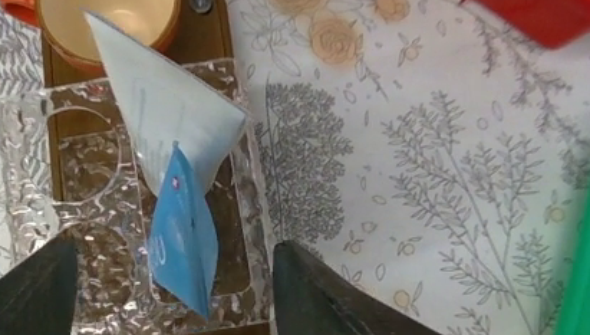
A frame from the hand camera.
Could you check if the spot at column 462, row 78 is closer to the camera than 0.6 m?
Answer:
Yep.
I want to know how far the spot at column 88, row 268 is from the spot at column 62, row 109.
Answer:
0.062 m.
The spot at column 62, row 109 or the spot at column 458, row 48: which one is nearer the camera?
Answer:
The spot at column 62, row 109.
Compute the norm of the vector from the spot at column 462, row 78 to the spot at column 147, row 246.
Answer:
0.223 m.
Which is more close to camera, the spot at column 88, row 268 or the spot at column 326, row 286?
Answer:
The spot at column 326, row 286.
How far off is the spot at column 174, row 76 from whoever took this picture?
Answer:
0.149 m.
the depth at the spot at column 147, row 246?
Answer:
0.221 m.
